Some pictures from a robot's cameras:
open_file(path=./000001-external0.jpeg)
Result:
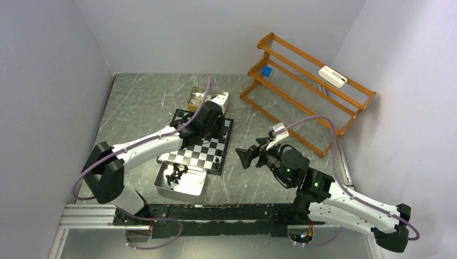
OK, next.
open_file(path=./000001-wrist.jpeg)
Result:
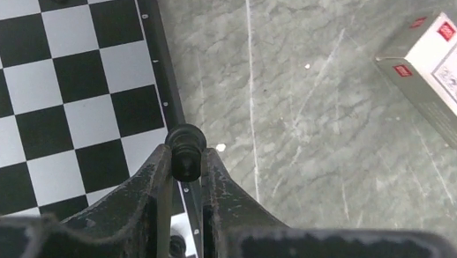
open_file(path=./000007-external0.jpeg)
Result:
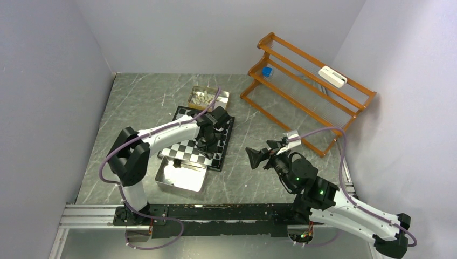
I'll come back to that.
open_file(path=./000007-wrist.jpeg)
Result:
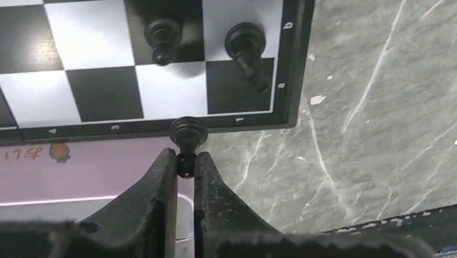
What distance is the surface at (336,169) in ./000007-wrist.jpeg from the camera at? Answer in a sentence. The camera's distance to the surface at (336,169) in ./000007-wrist.jpeg comes out to 10.1 inches.
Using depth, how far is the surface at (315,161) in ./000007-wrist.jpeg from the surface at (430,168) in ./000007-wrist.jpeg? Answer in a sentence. A string stretched from the surface at (315,161) in ./000007-wrist.jpeg to the surface at (430,168) in ./000007-wrist.jpeg would measure 3.2 inches.
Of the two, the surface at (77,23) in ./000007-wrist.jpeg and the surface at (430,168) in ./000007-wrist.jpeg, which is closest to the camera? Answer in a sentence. Of the surface at (77,23) in ./000007-wrist.jpeg and the surface at (430,168) in ./000007-wrist.jpeg, the camera is closer to the surface at (77,23) in ./000007-wrist.jpeg.
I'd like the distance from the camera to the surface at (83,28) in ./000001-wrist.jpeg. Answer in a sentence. The surface at (83,28) in ./000001-wrist.jpeg lies at roughly 9.9 inches from the camera.
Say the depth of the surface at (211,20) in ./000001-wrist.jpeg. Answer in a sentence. The photo places the surface at (211,20) in ./000001-wrist.jpeg at a depth of 11.4 inches.
